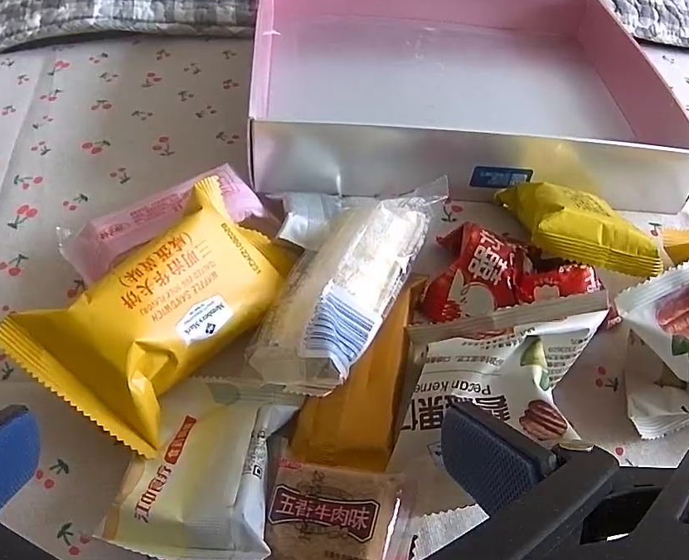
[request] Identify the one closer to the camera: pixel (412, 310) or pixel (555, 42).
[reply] Pixel (412, 310)
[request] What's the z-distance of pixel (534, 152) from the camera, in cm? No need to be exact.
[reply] Roughly 29 cm
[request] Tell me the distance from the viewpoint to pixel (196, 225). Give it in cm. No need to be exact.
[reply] Roughly 24 cm
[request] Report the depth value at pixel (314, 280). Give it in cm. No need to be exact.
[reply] Roughly 23 cm
